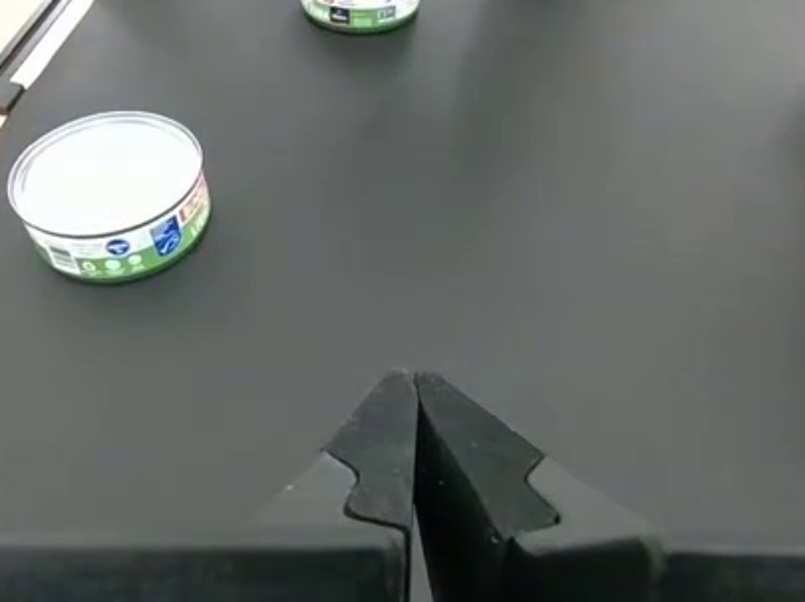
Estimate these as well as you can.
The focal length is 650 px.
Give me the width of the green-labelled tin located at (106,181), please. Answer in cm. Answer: 7.7
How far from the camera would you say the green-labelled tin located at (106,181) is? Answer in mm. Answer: 286
